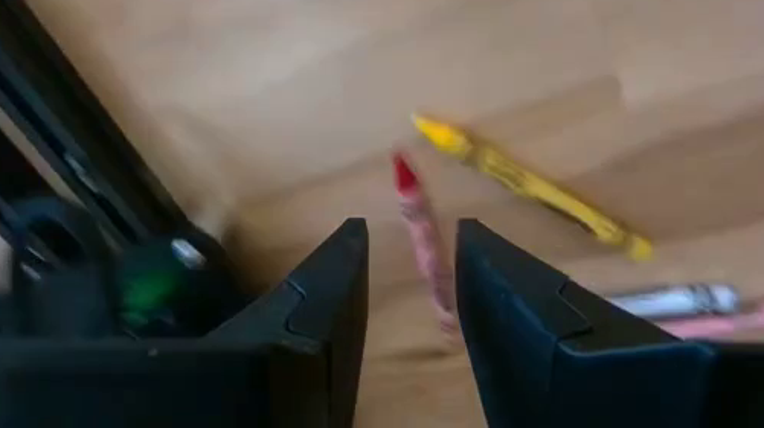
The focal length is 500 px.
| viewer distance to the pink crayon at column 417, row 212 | 7.3 inches |
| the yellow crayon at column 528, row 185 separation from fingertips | 2.9 inches |
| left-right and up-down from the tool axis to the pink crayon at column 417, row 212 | right by 0.3 inches / down by 1.1 inches |
